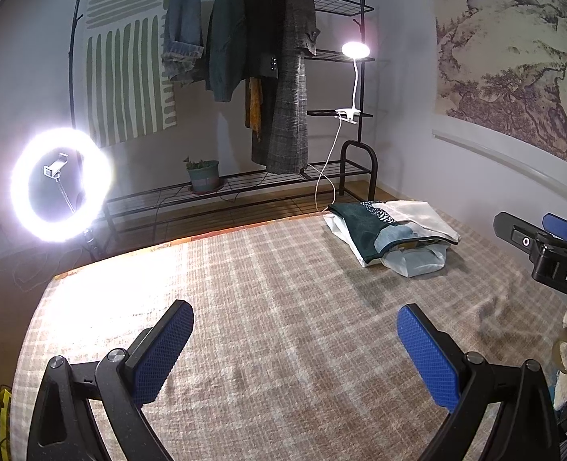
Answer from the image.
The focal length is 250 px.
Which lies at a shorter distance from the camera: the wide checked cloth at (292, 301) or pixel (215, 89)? wide checked cloth at (292, 301)
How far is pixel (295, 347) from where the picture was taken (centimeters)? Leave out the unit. 31.0
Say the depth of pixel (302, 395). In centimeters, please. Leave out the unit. 24.7
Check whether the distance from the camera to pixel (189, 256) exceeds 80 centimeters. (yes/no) no
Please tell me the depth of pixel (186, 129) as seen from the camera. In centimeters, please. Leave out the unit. 125.5
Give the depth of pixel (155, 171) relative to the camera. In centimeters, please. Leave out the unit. 129.4
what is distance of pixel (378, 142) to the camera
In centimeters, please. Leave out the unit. 160.4
